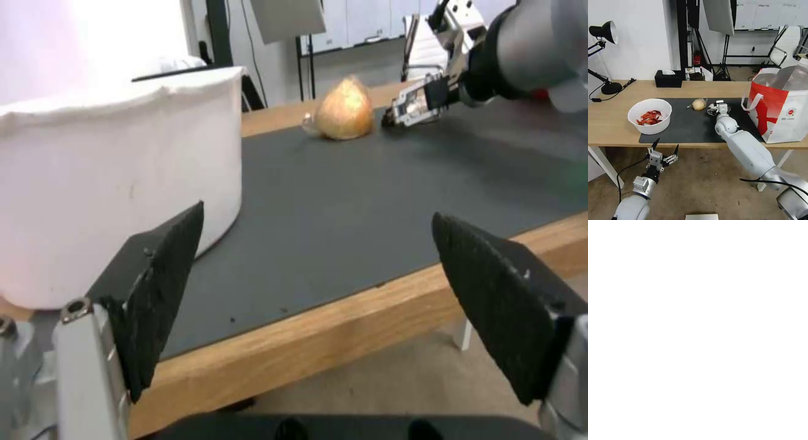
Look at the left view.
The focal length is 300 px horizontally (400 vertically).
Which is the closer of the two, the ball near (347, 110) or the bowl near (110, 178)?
bowl
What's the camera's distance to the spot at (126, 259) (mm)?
90
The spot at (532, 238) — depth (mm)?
207
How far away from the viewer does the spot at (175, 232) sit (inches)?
4.1
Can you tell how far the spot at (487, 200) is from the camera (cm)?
24.9
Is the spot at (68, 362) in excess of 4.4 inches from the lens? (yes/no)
no
